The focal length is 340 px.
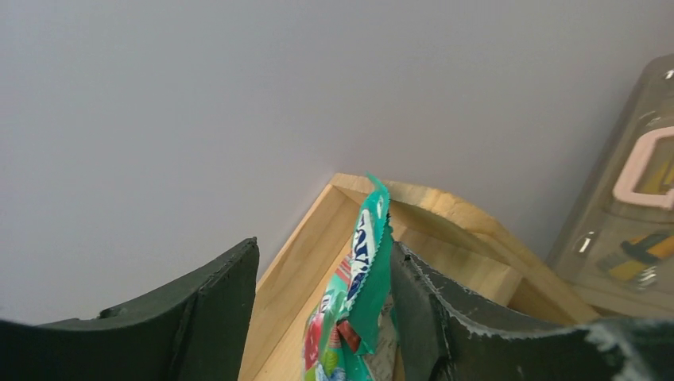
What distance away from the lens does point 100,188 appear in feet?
0.955

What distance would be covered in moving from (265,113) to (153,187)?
123 mm

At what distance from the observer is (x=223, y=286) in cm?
10.4

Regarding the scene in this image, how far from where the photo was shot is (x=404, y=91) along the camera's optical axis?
37.9 centimetres

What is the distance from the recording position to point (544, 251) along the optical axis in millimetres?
448

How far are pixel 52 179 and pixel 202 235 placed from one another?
0.415 feet

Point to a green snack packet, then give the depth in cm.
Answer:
(358,294), 18.4 cm

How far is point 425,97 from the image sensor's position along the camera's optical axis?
38.9 centimetres

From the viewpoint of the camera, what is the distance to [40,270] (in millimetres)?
285

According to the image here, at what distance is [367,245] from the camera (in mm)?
195

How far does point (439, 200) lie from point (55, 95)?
308 mm

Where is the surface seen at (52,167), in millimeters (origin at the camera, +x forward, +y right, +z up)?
(277, -239, 21)

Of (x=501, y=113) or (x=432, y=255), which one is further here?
(x=501, y=113)

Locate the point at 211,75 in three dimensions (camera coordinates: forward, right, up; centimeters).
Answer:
(30.9, -11.9, 10.7)

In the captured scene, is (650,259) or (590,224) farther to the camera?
(590,224)

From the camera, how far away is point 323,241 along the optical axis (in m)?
0.350

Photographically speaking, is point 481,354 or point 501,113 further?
point 501,113

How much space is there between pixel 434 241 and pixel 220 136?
213mm
